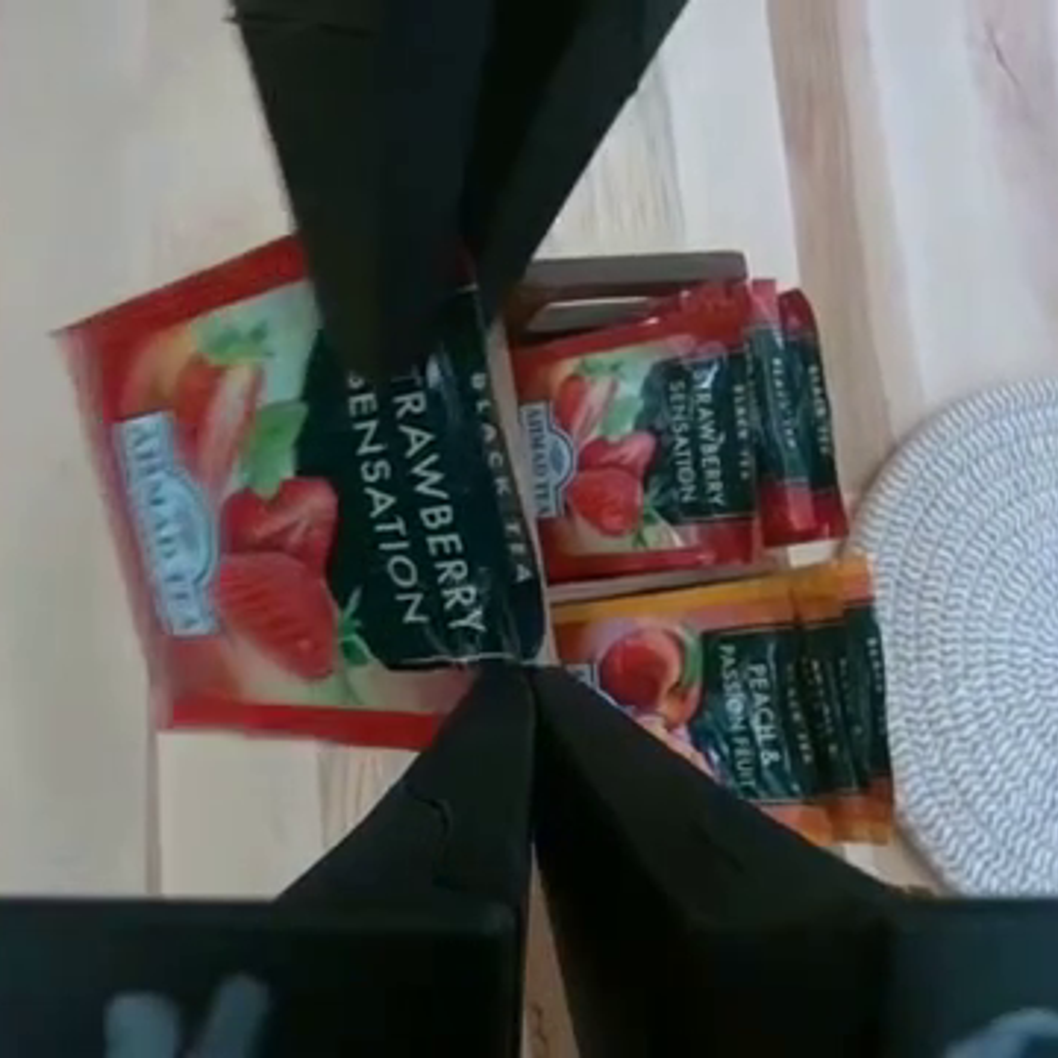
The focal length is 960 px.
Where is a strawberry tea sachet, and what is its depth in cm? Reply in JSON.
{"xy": [310, 489], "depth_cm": 12.5}
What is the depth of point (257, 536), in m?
0.13
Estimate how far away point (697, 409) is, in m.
0.24
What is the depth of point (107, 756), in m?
0.26
